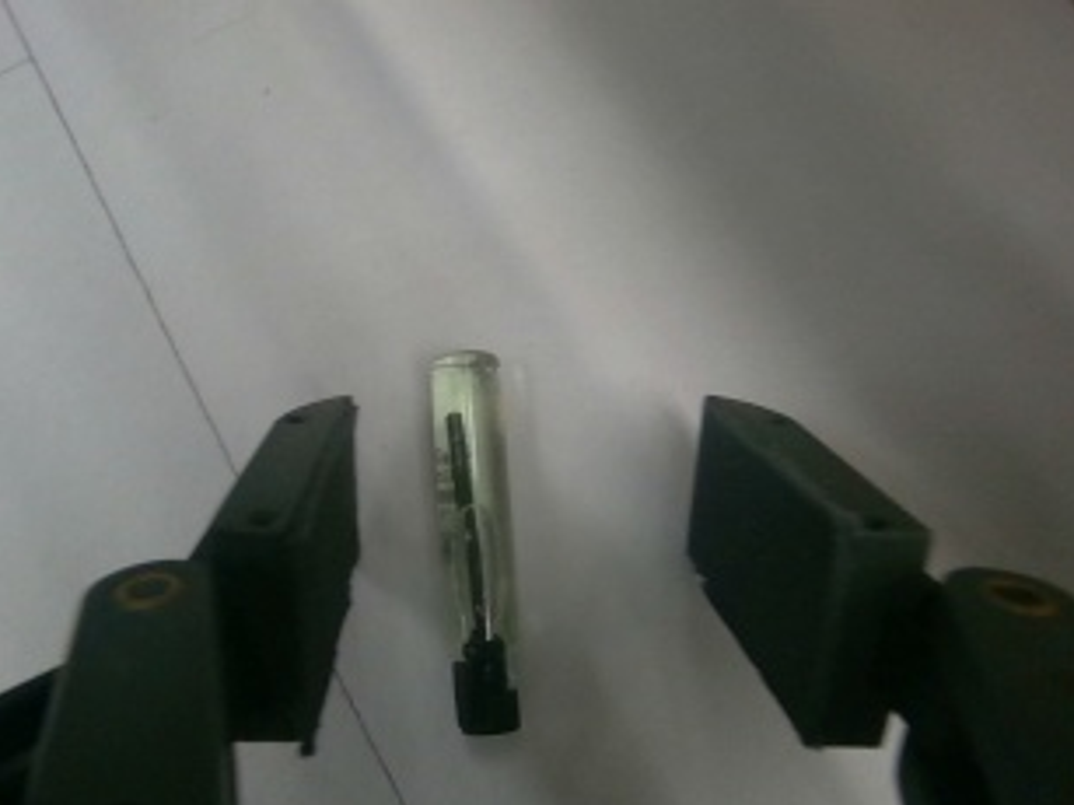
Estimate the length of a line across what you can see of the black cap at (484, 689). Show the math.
Actual size ≈ 1.2 cm
Endpoints: (476, 641), (492, 734)
Apparent size = √((492 − 476)² + (734 − 641)²) = 94 px
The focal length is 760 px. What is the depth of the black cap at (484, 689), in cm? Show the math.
Distance = focal length × actual size ÷ apparent size = 760 × 1.2 ÷ 94 = 9.7 cm
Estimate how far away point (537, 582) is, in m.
0.110
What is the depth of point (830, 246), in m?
0.117
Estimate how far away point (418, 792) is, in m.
0.106
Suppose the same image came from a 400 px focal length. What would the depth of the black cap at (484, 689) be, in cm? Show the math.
Distance = focal length × actual size ÷ apparent size = 400 × 1.2 ÷ 94 = 5.1 cm
